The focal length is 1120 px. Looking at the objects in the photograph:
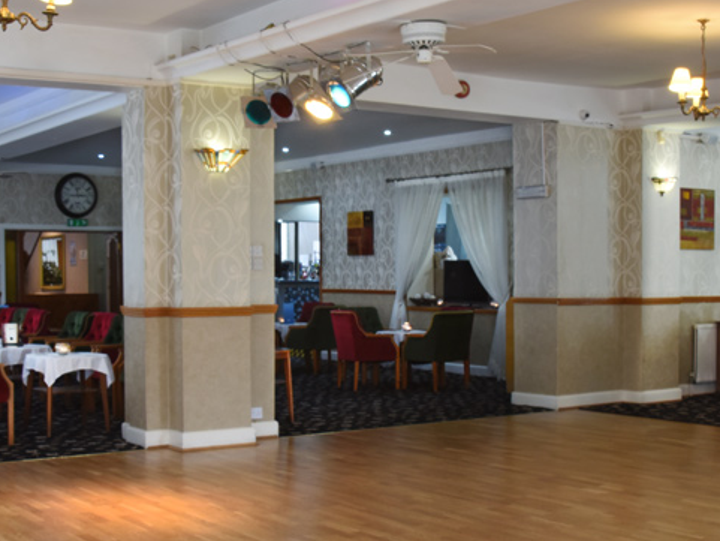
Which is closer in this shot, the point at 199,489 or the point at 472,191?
the point at 199,489

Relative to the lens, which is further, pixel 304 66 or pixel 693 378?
pixel 693 378

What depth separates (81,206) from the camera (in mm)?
17453

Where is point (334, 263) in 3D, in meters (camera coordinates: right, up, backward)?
(-0.36, 0.10, -15.87)

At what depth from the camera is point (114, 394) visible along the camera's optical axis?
10.8 metres

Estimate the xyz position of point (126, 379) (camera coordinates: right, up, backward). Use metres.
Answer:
(-1.82, -0.85, -8.69)

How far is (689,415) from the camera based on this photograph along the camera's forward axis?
1004cm

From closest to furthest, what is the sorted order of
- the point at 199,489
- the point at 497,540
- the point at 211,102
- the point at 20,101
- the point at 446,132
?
the point at 497,540, the point at 199,489, the point at 211,102, the point at 20,101, the point at 446,132

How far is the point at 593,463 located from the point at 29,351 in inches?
185

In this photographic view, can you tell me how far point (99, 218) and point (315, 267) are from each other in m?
3.57

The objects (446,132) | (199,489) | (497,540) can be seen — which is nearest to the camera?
(497,540)

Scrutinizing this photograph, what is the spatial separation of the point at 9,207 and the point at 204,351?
950 cm

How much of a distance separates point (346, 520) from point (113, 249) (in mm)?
12535

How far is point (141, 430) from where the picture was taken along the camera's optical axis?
849 centimetres

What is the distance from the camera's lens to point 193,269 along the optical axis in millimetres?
8391

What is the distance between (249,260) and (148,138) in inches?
46.8

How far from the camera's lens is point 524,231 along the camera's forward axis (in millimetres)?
10848

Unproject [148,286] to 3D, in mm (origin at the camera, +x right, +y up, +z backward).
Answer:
(-1593, -127, -8446)

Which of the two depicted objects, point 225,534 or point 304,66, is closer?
point 225,534

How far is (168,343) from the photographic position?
846 centimetres

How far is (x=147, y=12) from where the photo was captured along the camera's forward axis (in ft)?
25.4

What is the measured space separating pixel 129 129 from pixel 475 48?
2.71 meters

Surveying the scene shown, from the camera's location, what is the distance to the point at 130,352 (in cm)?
862
